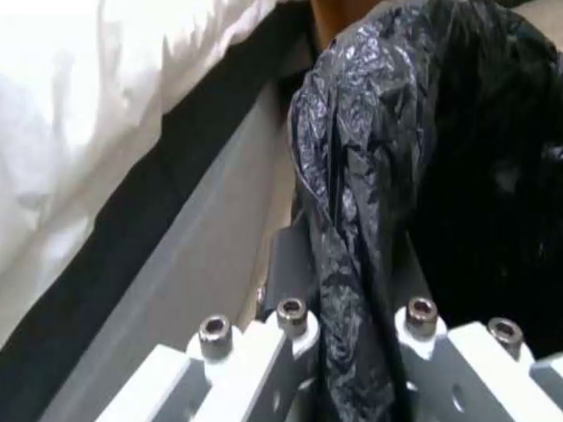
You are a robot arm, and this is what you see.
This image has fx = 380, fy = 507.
pixel x=158, y=145 distance from lens: 23.2 inches
the crinkly black bag at x=474, y=173 distance from lens: 6.8 inches
pixel x=334, y=82 distance from lens: 4.8 inches
pixel x=260, y=254 distance from lens: 31.6 inches
